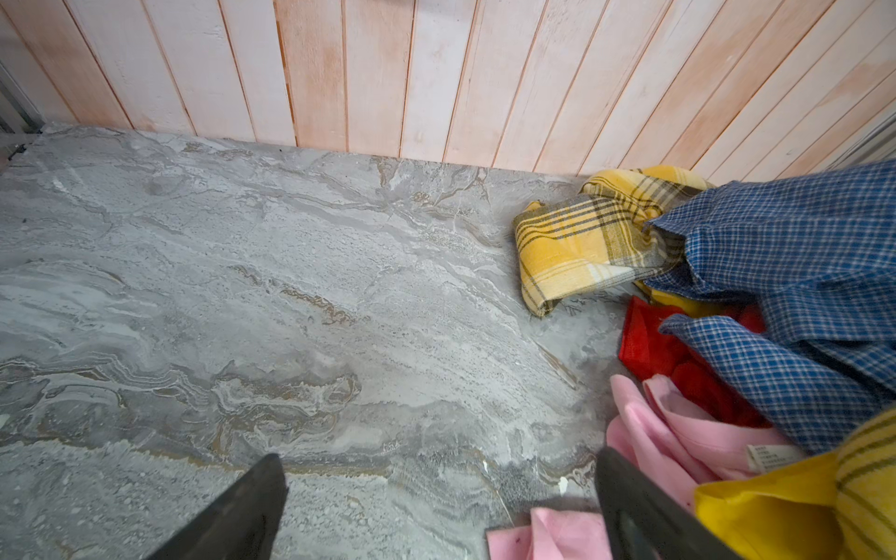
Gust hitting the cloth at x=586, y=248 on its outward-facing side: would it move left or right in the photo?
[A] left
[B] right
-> A
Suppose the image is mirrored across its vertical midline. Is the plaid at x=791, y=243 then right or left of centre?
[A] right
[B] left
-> B
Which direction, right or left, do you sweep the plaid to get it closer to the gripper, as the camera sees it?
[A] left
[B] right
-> A
